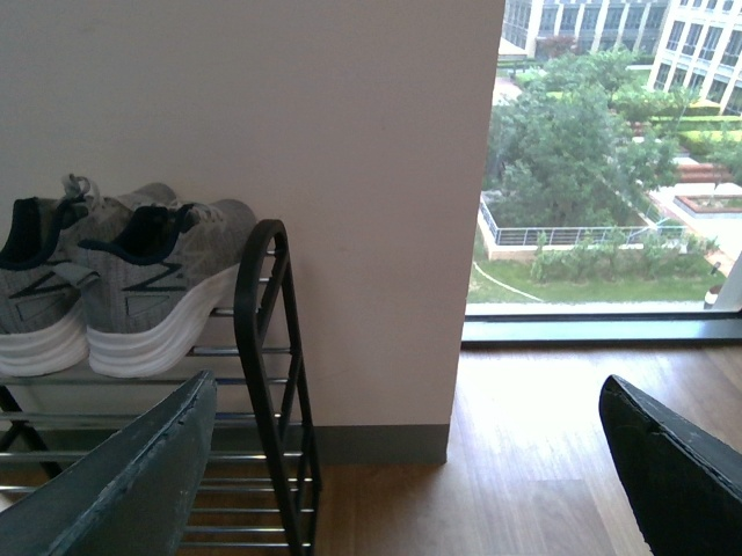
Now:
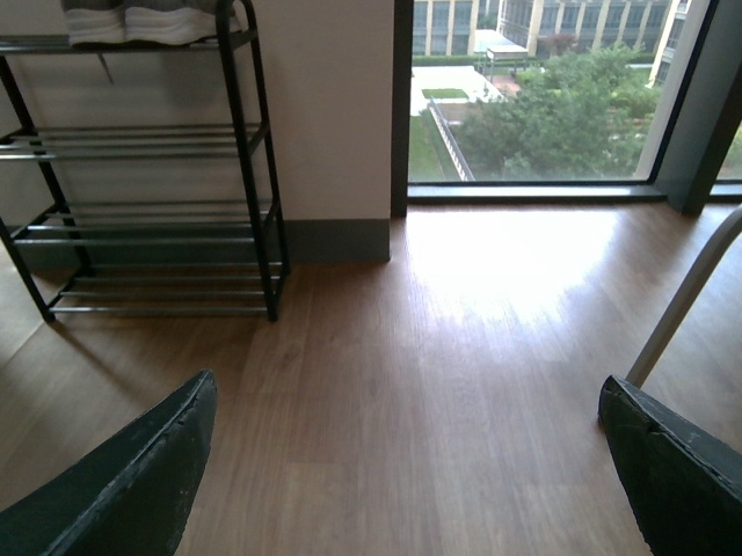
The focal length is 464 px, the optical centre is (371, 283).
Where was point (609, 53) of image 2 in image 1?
[609, 56]
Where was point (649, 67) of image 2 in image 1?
[649, 69]
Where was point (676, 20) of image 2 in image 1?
[676, 22]
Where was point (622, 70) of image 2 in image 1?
[622, 72]
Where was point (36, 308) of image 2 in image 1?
hidden
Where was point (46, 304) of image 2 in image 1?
hidden
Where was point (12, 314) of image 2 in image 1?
hidden
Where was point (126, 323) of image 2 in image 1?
hidden
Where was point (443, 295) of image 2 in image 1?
hidden
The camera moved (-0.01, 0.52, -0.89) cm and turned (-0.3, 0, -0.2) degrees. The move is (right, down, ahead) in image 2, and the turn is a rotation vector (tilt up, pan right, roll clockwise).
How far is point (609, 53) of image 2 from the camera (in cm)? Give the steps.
Same point in image 1: (609, 56)
Lens distortion: small
With the camera's turn undone = (609, 56) rotated by (0.3, 0, 0.2) degrees = (610, 54)
Disparity in x = 610 − 609 = 1 px, too small to triangulate
Depth ≈ 122.6 cm
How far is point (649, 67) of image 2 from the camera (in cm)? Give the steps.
Same point in image 1: (649, 69)
Lens distortion: small
With the camera's turn undone = (649, 69) rotated by (0.3, 0, 0.2) degrees = (650, 67)
Disparity in x = 650 − 649 = 1 px, too small to triangulate
Depth ≈ 124.1 cm
